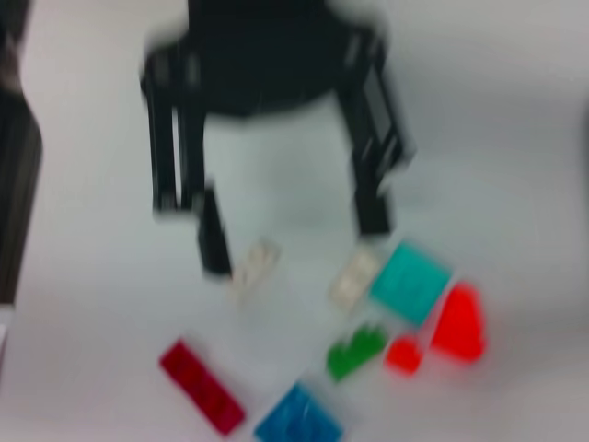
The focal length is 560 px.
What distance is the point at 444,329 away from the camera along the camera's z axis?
0.892ft

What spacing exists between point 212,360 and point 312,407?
55 mm

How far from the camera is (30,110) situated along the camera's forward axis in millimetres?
325

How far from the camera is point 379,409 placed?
0.893 feet

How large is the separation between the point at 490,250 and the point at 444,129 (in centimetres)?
7.4

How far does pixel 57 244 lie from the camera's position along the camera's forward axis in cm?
29.9

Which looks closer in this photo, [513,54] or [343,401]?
[343,401]

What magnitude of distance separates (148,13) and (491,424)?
11.86 inches

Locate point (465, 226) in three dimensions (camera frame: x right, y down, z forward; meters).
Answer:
(0.089, 0.002, 0.302)

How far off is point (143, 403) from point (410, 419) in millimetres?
130

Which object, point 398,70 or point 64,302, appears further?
point 398,70

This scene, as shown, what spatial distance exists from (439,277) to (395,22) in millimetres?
161

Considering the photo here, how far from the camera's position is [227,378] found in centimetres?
27.7

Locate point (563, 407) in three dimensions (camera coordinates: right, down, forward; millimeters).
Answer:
(127, 89, 272)

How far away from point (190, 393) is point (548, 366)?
0.176m

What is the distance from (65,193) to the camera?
1.011 feet

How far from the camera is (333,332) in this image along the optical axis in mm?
284

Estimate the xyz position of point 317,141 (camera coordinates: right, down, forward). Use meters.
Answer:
(0.010, -0.047, 0.318)

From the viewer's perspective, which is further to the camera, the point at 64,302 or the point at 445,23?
the point at 445,23

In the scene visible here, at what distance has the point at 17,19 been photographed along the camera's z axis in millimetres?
344

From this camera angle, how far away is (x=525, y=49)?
33.5cm
